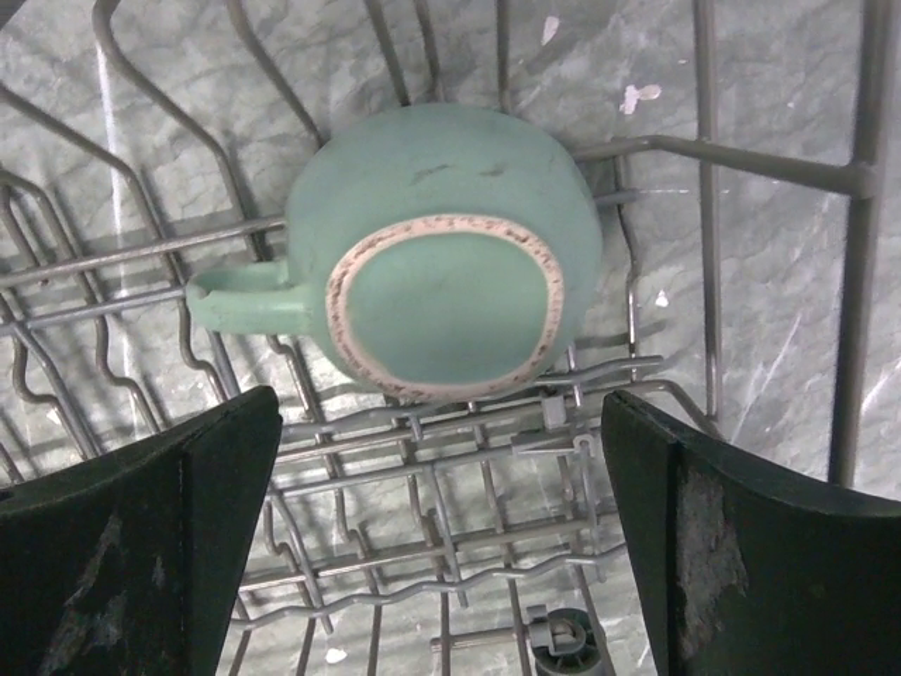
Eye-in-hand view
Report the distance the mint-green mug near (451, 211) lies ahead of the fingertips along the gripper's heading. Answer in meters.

0.007 m

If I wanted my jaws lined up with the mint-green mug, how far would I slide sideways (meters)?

right by 0.001 m

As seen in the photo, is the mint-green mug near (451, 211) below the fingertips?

no

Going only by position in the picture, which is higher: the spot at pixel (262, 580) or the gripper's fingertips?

the gripper's fingertips

